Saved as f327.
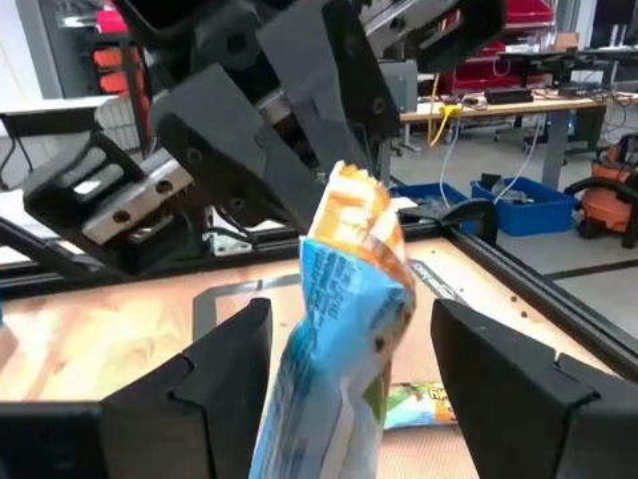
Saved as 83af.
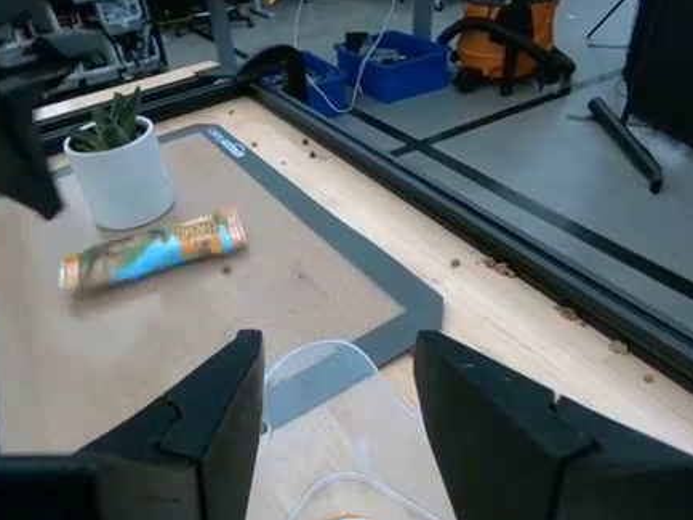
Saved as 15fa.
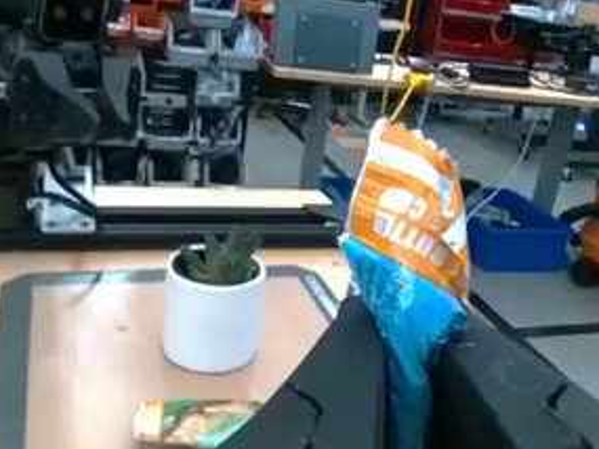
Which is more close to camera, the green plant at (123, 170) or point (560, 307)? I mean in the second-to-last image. point (560, 307)
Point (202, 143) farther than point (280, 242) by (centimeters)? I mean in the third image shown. 159.4
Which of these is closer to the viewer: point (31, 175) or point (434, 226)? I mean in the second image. point (31, 175)
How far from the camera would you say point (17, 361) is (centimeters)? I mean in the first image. 41.4
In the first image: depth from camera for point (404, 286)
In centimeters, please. 8.0
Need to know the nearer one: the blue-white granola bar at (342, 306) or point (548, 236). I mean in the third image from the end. blue-white granola bar at (342, 306)
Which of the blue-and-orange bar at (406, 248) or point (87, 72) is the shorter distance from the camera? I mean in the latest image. blue-and-orange bar at (406, 248)
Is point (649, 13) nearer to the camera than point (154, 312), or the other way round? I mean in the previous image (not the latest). point (154, 312)
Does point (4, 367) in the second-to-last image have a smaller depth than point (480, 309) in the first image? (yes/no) yes
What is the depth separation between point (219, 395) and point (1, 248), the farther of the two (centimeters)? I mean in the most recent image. 16.0
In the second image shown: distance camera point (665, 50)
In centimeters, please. 218.7
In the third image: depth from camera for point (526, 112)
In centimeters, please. 485.6
